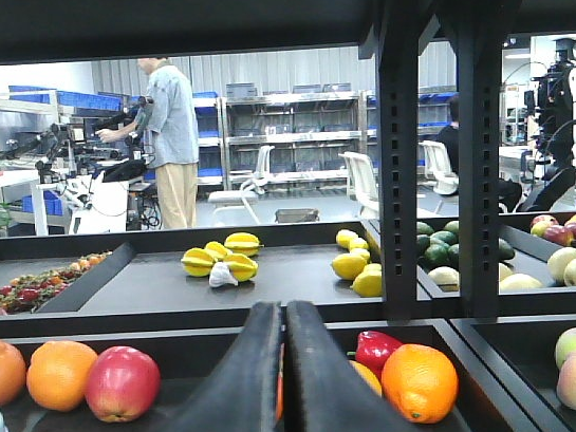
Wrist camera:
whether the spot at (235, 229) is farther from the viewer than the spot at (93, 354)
yes

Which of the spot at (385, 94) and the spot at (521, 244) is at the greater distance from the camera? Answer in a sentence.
The farther one is the spot at (521, 244).

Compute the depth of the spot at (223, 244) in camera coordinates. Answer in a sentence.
Its depth is about 1.607 meters.

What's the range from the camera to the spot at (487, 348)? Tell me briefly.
Roughly 0.723 meters.

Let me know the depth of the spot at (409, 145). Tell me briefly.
0.801 meters.

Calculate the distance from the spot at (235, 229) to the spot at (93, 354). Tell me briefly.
Roughly 0.840 meters.

